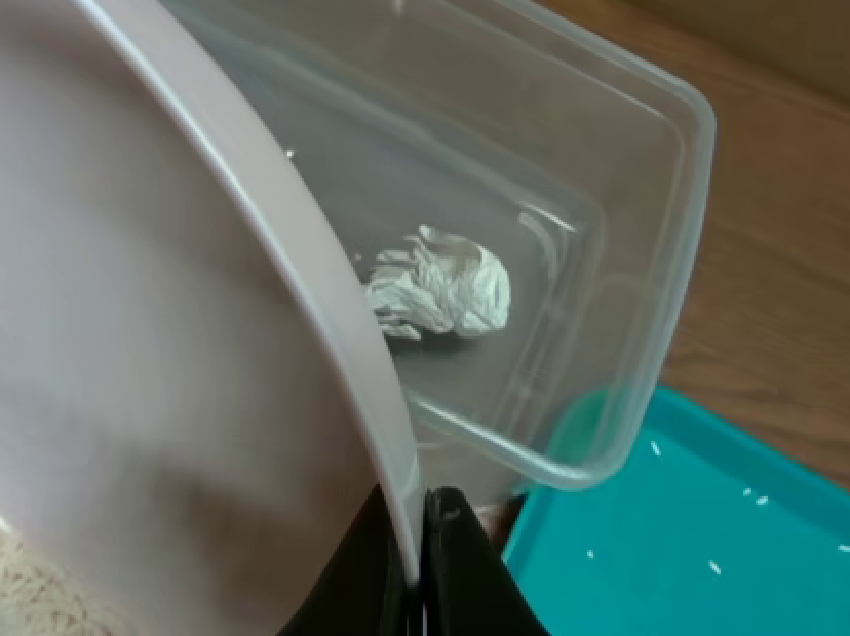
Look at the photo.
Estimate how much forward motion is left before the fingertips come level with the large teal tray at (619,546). 0.132 meters
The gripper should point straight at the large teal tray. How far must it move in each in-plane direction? 0.085 meters to the right, 0.152 meters down
